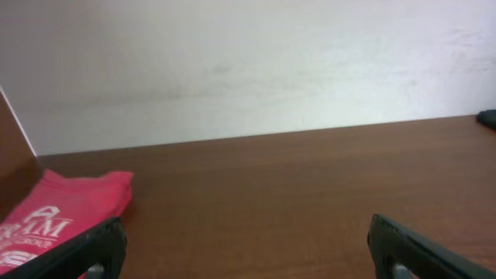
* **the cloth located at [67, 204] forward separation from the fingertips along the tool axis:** 211 mm
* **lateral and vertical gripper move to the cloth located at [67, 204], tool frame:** Left by 261 mm, down by 170 mm
